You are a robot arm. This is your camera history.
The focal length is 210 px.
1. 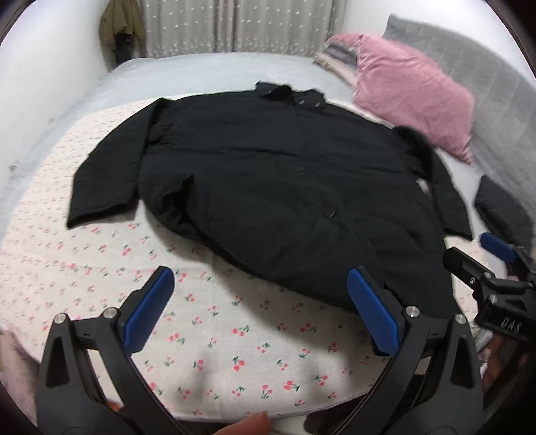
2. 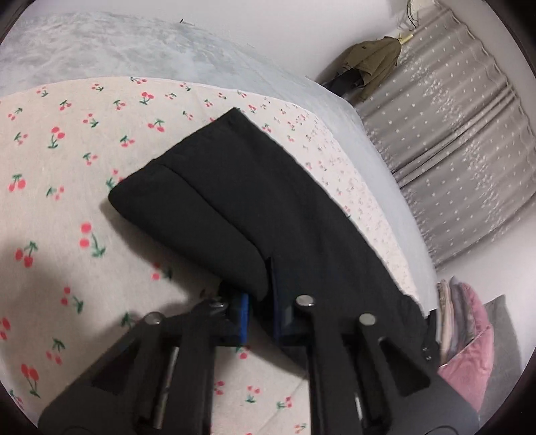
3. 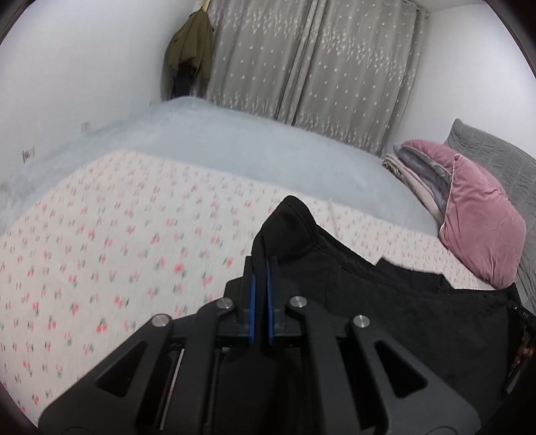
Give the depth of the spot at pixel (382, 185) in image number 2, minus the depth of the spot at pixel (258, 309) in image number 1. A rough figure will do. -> 39 centimeters
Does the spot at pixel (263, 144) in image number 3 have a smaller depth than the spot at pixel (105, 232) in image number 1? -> No
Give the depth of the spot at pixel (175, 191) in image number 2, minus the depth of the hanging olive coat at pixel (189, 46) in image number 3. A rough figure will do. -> -111 centimeters
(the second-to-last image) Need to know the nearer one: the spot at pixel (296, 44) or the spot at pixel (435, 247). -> The spot at pixel (296, 44)
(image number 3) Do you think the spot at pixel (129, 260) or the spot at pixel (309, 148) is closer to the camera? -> The spot at pixel (129, 260)
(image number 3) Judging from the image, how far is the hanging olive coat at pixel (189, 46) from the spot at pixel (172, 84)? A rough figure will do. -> Roughly 43 centimeters
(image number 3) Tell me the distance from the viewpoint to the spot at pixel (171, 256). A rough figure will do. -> Roughly 24 centimeters
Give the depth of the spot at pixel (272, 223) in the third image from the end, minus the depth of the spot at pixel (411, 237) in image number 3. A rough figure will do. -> -28 centimeters
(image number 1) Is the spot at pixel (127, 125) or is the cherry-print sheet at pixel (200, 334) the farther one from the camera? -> The spot at pixel (127, 125)
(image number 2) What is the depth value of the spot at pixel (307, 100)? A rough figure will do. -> Roughly 46 centimeters
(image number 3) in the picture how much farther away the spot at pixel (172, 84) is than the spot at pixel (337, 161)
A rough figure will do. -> Roughly 75 centimeters
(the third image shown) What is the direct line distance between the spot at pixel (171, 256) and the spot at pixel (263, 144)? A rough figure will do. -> Roughly 56 centimeters
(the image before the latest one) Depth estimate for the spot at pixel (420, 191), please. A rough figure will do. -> Roughly 161 centimeters
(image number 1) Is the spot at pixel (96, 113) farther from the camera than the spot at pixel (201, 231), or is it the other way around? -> The spot at pixel (96, 113)
